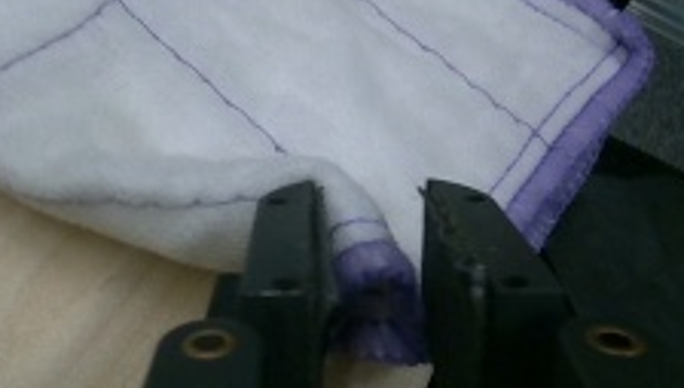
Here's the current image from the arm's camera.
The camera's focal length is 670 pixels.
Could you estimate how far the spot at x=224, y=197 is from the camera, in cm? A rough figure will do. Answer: 10 centimeters
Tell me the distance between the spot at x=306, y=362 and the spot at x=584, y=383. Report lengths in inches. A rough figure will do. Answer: 1 inch
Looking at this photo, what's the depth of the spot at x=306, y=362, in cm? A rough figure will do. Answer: 7 centimeters
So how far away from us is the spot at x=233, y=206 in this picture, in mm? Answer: 98 millimeters
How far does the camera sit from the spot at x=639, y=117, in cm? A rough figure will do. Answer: 110 centimeters
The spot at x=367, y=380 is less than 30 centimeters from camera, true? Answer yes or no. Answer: yes
